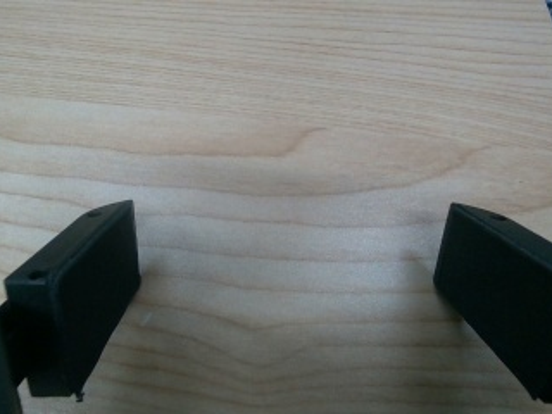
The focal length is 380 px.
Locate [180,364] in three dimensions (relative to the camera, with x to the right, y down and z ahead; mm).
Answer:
(-25, 40, 94)

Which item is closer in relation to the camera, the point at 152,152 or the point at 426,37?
the point at 152,152

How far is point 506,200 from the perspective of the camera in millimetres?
121

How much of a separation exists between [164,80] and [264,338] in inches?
3.81

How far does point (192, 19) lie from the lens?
0.150m

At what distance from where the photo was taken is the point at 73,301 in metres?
0.061

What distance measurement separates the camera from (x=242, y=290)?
10.3cm

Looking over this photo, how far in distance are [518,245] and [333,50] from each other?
0.103m

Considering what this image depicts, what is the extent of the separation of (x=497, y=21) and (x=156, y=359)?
178 millimetres

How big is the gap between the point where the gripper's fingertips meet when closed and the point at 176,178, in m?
0.036

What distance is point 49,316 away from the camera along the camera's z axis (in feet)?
0.187

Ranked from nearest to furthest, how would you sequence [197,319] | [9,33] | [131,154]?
[197,319], [131,154], [9,33]

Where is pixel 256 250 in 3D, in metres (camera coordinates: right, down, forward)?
(-0.006, 0.013, 0.109)

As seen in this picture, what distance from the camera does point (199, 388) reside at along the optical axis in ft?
0.302

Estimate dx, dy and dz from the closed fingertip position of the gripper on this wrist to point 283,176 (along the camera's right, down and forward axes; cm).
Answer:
(0.2, -1.6, 0.7)

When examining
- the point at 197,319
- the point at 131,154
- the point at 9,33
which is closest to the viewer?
the point at 197,319

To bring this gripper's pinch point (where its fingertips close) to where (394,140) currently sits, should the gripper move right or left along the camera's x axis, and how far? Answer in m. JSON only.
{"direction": "right", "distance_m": 0.038}

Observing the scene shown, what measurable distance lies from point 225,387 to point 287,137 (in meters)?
0.078

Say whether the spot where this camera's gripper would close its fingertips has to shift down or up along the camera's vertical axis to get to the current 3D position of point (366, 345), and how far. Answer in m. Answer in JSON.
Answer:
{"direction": "down", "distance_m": 0.030}

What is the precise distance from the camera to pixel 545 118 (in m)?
0.136

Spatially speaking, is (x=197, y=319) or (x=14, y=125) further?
(x=14, y=125)

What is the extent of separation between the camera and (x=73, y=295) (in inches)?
2.41

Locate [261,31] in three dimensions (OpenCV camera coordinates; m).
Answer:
(-0.006, -0.070, 0.148)

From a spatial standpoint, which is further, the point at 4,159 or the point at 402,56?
the point at 402,56

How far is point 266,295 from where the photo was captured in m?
0.103

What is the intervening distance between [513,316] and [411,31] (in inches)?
4.77

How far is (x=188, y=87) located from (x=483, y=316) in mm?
113
